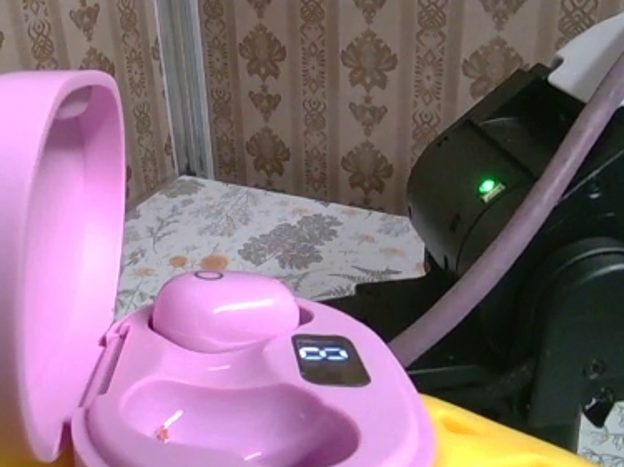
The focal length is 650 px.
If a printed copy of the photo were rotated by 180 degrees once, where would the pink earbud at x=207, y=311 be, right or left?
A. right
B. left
A.
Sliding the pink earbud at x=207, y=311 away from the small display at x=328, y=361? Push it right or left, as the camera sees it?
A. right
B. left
B.
